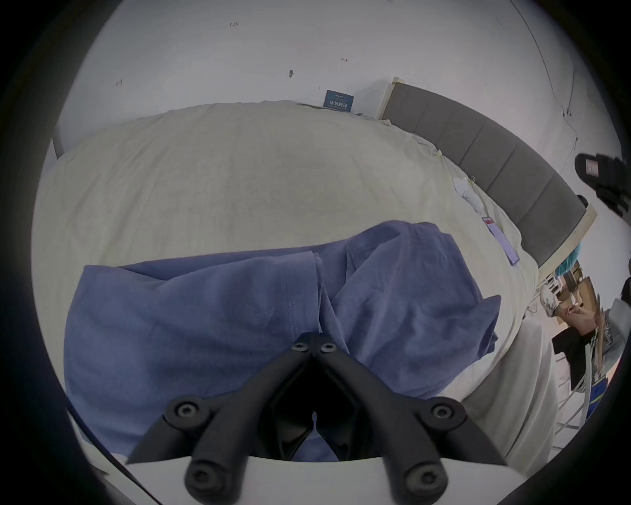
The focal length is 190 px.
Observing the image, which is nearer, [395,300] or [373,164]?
[395,300]

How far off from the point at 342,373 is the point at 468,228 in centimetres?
42.9

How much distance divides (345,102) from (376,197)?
1006 mm

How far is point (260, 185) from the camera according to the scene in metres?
0.229

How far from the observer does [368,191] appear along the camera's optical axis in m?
0.285

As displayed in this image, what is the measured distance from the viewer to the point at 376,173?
33.5 cm

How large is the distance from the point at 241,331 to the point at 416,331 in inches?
5.78

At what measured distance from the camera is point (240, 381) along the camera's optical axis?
0.100 metres

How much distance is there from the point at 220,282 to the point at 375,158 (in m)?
0.410

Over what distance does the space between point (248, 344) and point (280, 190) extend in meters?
0.187

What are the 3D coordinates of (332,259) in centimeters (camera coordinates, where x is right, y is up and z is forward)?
(1.5, -0.6, 17.4)

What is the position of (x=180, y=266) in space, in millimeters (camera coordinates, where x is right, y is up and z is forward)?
(-117, -12, 133)

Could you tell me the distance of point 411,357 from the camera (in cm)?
13.0

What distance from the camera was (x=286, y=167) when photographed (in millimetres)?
269

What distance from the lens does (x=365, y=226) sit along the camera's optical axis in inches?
9.13

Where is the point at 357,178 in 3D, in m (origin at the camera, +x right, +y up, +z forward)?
(0.071, 0.129, 0.301)

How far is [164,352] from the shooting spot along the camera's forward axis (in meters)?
0.090

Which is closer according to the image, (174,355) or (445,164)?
(174,355)

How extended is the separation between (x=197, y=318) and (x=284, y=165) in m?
0.250

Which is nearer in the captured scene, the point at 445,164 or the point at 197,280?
the point at 197,280

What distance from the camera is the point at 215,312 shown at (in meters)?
0.110

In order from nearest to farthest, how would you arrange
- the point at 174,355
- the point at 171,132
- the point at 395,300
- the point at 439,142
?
the point at 174,355, the point at 395,300, the point at 171,132, the point at 439,142

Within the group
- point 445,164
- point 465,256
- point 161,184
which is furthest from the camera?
point 445,164
